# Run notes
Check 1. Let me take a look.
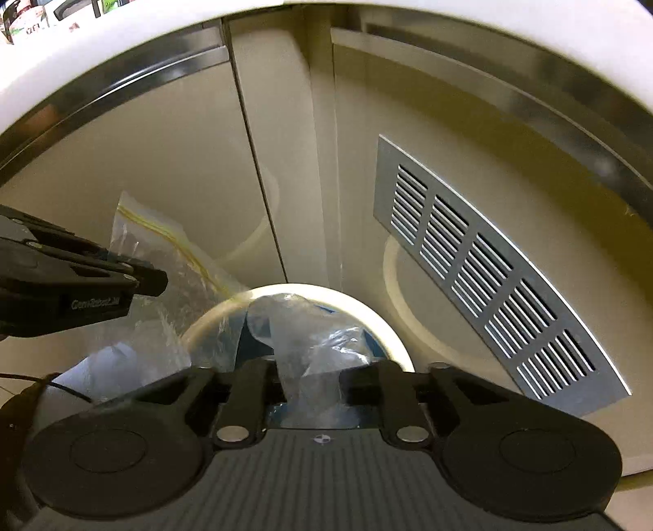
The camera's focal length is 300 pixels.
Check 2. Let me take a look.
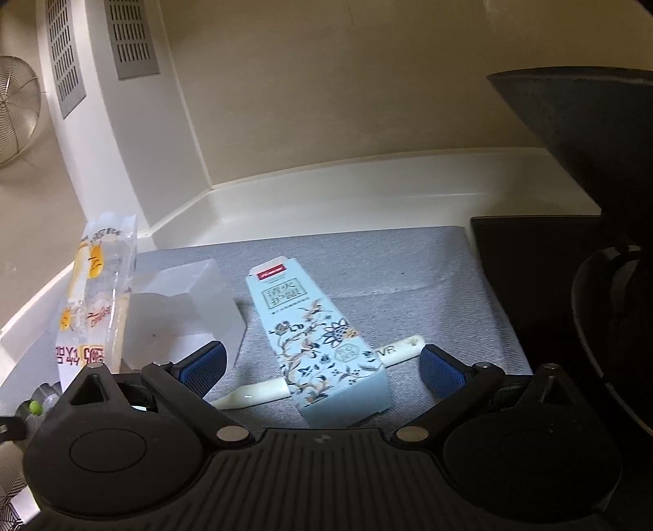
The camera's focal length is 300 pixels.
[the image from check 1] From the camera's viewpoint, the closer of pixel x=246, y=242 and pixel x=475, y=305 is pixel x=475, y=305.
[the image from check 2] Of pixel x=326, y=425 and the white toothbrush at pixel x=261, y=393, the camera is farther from the white toothbrush at pixel x=261, y=393.
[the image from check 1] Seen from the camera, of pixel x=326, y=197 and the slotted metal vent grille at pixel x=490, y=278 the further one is pixel x=326, y=197.
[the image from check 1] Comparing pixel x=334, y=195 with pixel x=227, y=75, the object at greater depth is pixel x=334, y=195.
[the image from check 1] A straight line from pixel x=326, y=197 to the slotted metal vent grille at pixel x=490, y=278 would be 22.8 centimeters long.
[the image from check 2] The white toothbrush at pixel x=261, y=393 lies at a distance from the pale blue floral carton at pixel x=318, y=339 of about 5.0 centimeters.
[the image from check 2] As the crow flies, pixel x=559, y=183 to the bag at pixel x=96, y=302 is 46.6 centimeters.
